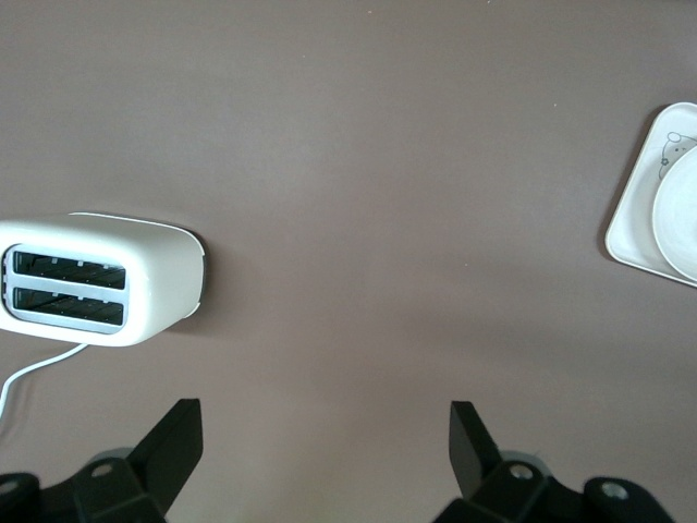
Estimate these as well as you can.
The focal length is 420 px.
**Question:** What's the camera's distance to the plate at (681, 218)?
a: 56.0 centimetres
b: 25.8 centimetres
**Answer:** a: 56.0 centimetres

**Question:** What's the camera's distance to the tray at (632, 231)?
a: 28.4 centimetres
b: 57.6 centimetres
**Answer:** b: 57.6 centimetres

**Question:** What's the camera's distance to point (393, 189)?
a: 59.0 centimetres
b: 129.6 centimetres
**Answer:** a: 59.0 centimetres

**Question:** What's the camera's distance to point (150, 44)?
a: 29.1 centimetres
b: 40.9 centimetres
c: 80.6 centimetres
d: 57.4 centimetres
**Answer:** d: 57.4 centimetres

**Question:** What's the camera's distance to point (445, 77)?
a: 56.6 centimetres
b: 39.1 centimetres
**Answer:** a: 56.6 centimetres

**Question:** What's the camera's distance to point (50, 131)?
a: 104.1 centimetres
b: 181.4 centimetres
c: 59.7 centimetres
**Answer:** c: 59.7 centimetres

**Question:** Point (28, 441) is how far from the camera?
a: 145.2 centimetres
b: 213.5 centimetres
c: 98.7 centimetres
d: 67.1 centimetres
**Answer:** d: 67.1 centimetres

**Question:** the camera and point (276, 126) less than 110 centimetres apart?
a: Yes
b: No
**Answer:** a: Yes

